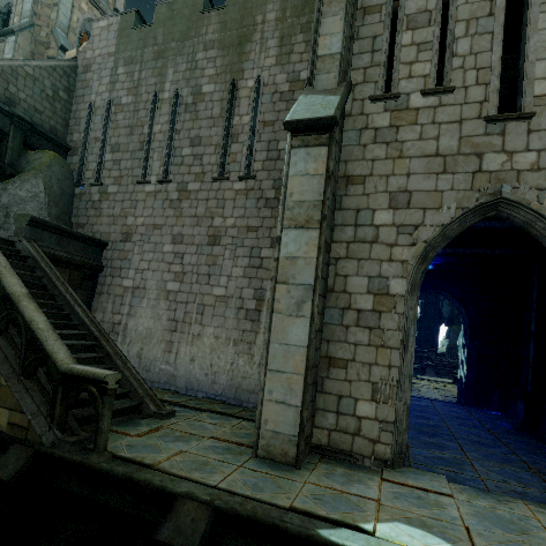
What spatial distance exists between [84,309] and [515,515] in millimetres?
9843

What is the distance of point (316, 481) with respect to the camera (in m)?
5.50

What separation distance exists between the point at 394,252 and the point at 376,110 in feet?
9.71

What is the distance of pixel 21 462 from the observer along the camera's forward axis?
17.5 ft

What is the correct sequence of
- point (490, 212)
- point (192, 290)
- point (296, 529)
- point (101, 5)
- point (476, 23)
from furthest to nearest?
point (101, 5) > point (192, 290) > point (476, 23) > point (490, 212) > point (296, 529)

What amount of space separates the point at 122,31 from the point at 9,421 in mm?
15690

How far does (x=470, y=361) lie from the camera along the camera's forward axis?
16176 mm

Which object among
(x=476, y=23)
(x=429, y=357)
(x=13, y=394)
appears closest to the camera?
(x=13, y=394)

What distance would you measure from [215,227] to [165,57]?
7.39 meters

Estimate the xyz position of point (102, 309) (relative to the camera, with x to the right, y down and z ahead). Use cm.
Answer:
(-606, 134, 1265)

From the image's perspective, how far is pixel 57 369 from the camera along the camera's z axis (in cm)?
585

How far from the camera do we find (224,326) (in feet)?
36.5

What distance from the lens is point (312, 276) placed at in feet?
21.6

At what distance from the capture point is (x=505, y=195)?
6888mm

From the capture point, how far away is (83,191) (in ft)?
48.0

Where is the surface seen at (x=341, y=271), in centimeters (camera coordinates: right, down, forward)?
(134, 1, 749)

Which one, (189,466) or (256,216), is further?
(256,216)

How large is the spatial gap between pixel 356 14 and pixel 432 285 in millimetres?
12178

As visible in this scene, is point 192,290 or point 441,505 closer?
point 441,505

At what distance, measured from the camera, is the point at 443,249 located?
13.7m

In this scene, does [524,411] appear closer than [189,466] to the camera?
No

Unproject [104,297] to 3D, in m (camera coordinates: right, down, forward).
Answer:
(-6.03, 0.90, 12.79)

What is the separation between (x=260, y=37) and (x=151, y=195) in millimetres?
6551
